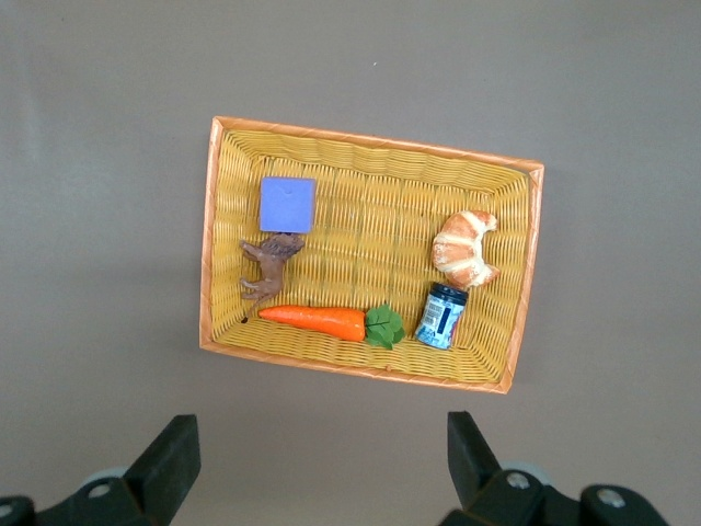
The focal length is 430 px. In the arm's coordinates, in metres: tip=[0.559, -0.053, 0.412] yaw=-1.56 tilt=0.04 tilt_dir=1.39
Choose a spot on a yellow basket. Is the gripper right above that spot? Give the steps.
Yellow basket: pixel (230, 138)
Spot straight below the gripper: (355, 277)
Gap right in the picture ≈ -0.142 m
Gap up in the picture ≈ 0.173 m
Picture right, in the arm's axes = (cos(yaw), sin(yaw)) = (cos(-1.56), sin(-1.56)) = (0.011, -1.000)
Picture up, in the arm's axes = (-sin(yaw), cos(yaw)) = (1.000, 0.011)
Move = gap right * picture right + gap up * picture up = -0.142 * (0.011, -1.000) + 0.173 * (1.000, 0.011) = (0.171, 0.144) m
New position = tip + move = (0.559, -0.053) + (0.171, 0.144) = (0.730, 0.091) m
Distance to move = sqrt(0.171^2 + 0.144^2) = 0.224 m
Lined up (within 0.02 m)? 0.224 >= 0.02, so no
